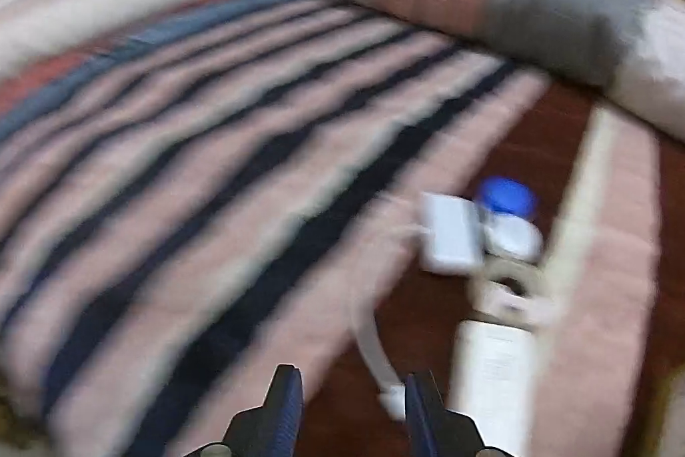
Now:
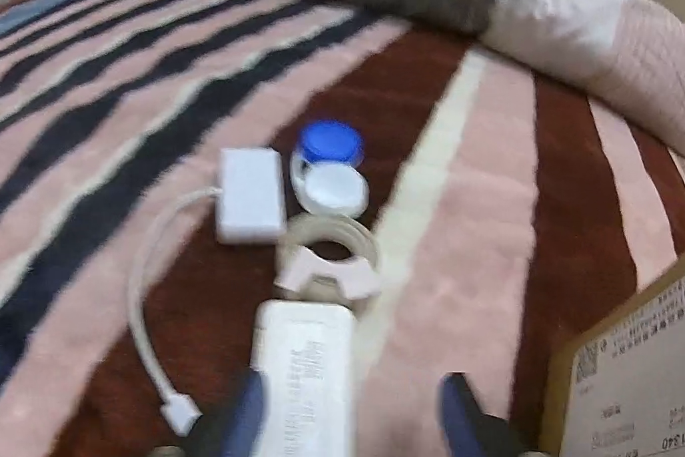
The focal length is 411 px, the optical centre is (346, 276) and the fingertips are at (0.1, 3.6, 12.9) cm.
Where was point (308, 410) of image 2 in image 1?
[500, 403]
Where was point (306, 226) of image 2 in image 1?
[495, 266]
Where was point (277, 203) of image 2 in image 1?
[474, 245]
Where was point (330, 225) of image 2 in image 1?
[513, 267]
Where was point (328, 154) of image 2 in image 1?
[508, 207]
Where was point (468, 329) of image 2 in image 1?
[603, 356]
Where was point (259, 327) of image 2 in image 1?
[461, 339]
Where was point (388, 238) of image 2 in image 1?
[551, 281]
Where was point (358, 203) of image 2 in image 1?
[534, 251]
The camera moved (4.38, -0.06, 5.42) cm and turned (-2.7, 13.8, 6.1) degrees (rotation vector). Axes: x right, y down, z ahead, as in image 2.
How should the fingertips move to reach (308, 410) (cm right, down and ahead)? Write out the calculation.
Same point in image 1: (500, 403)
Lens distortion: too large to triangulate
Depth by eye: about 12.9 cm
Right of the camera: about -1.3 cm
Down from the camera: about 4.4 cm
From the fingertips = (right, down, depth) - fingertips = (-1.3, 4.4, 12.9) - (0.1, 3.6, 12.9) = (-1.4, 0.8, 0.0) cm
Is that point where the fingertips would close? yes
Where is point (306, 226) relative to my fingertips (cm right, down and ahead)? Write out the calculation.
Same point in image 1: (495, 266)
Lens distortion: too large to triangulate
Depth by eye: about 17.5 cm
Right of the camera = (x - centre x) * depth / focal length = (306 - 346) * 17.5 / 411 = -1.7 cm
Down from the camera = (y - centre y) * depth / focal length = (226 - 276) * 17.5 / 411 = -2.1 cm
From the fingertips = (right, down, depth) - fingertips = (-1.7, -2.1, 17.5) - (0.1, 3.6, 12.9) = (-1.8, -5.7, 4.6) cm
Is that point where the fingertips would close? no
